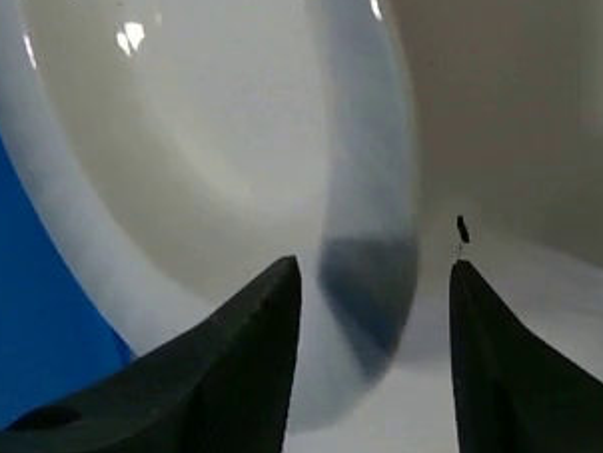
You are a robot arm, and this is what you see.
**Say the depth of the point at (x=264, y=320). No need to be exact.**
Maybe 12 cm.

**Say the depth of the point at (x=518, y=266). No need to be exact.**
Maybe 15 cm.

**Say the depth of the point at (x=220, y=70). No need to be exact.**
Maybe 19 cm.

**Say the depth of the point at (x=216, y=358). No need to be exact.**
Maybe 10 cm.

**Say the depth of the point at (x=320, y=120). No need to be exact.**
Maybe 17 cm.

